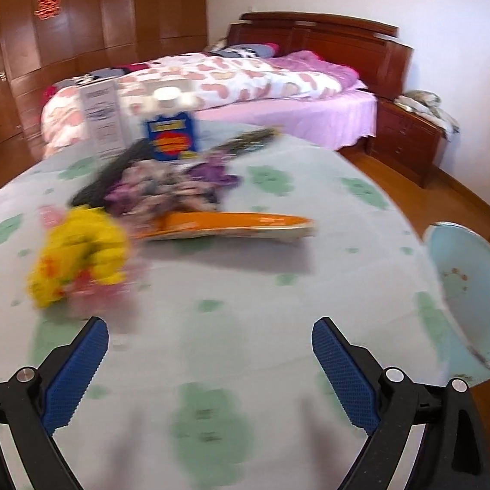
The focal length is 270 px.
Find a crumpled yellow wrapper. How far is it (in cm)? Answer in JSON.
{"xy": [85, 257], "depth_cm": 16.4}
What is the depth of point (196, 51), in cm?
296.6
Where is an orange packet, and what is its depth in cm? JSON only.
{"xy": [231, 225], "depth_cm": 21.7}
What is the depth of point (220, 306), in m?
0.188
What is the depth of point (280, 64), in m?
1.465
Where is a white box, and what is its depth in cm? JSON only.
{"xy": [104, 115], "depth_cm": 29.2}
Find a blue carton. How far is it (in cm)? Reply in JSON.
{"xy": [172, 136], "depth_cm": 33.3}
